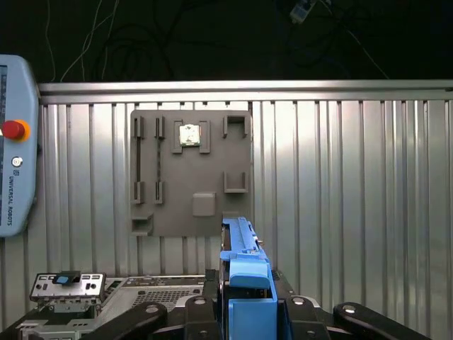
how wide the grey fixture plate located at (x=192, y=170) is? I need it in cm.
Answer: roughly 20.7 cm
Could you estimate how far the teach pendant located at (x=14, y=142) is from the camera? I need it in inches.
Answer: roughly 17.7 in
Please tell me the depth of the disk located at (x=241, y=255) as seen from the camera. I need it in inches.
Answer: roughly 5.4 in
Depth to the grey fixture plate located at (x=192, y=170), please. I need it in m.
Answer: roughly 0.484 m
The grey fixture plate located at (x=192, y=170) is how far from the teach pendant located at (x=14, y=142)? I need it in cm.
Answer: roughly 29.0 cm
